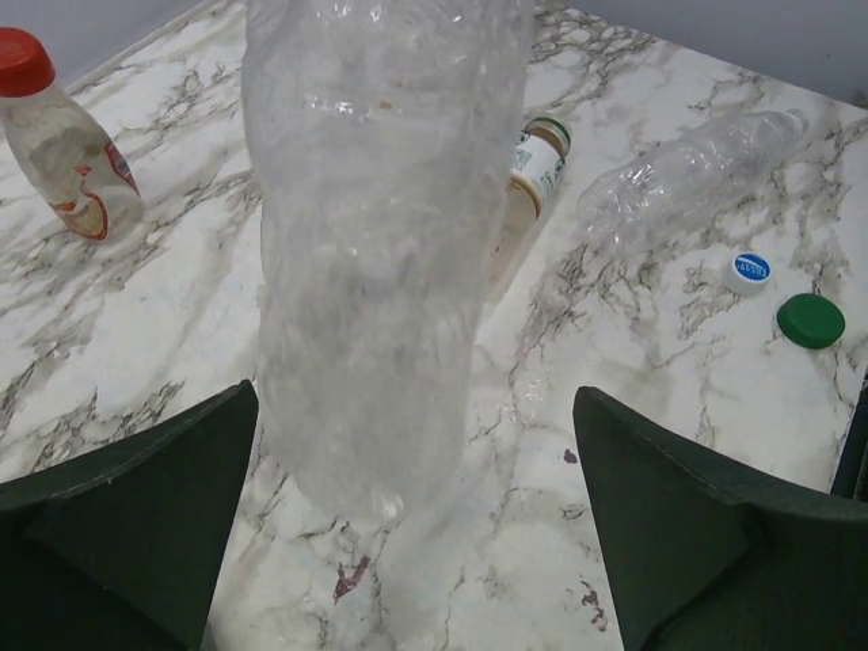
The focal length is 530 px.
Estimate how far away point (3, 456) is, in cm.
32.9
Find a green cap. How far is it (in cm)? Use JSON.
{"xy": [811, 322], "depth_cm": 36.6}
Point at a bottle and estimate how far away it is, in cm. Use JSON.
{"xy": [667, 193], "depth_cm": 38.5}
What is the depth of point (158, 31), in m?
0.563
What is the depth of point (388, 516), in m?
0.312
